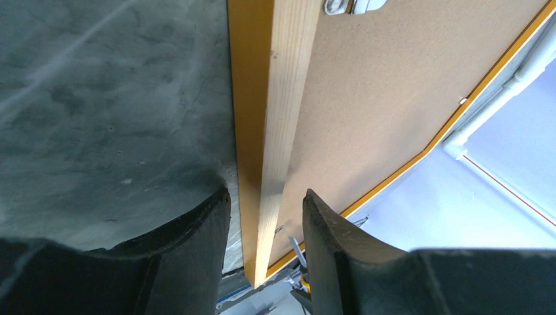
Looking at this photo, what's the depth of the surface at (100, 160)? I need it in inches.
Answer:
3.4 in
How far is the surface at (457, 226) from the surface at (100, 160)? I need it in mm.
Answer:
826 mm
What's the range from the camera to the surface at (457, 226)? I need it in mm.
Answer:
711 mm
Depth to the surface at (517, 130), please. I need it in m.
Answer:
0.669 m
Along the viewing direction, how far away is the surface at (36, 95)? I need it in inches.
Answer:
2.4 in
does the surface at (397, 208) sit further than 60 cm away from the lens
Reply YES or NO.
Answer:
YES
